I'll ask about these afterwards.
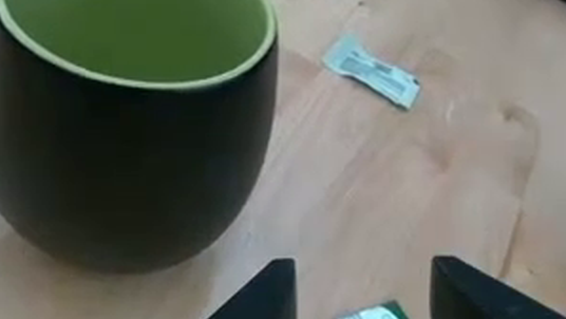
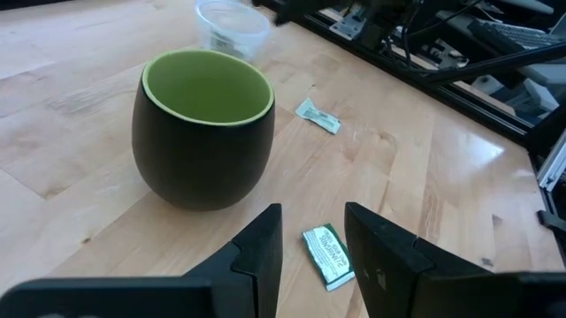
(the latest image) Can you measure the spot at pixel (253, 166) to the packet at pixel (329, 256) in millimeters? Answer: Straight line: 109 mm.
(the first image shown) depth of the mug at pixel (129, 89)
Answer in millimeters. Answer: Estimated at 166 mm.
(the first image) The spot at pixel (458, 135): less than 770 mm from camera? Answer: Yes
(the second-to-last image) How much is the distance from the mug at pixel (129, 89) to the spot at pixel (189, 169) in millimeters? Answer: I'd say 34 mm.
